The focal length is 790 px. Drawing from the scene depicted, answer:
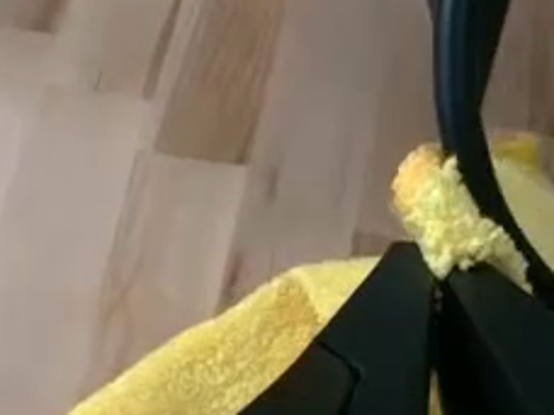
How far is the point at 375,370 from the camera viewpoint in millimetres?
69

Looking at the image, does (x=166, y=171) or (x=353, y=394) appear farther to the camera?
(x=166, y=171)

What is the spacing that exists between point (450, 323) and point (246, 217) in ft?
0.72

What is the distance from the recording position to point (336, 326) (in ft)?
0.26

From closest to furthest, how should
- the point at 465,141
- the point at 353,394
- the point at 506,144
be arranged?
the point at 353,394 → the point at 465,141 → the point at 506,144

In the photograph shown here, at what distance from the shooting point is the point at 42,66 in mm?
335

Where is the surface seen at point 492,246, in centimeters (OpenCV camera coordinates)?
(2.8, 0.5, 10.0)

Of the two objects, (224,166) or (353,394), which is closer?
(353,394)

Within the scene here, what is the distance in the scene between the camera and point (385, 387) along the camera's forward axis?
2.61 inches

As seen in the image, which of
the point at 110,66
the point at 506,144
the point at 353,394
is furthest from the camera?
the point at 110,66

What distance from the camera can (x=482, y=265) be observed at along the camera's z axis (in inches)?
3.71

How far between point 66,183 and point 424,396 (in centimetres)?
27.0

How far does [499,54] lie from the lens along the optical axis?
0.31 meters

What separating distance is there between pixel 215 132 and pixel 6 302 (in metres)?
0.10

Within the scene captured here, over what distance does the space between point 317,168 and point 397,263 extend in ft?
0.69

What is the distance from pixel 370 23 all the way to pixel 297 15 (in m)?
0.03

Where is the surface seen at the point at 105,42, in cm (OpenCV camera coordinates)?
(-7.0, -6.9, 33.4)

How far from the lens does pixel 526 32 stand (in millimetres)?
310

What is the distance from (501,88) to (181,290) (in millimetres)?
147

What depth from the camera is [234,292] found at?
0.30 meters

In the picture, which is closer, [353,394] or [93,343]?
[353,394]

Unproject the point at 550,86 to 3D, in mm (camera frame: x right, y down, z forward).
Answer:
(110, -48, 302)

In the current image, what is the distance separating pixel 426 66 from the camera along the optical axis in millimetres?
311
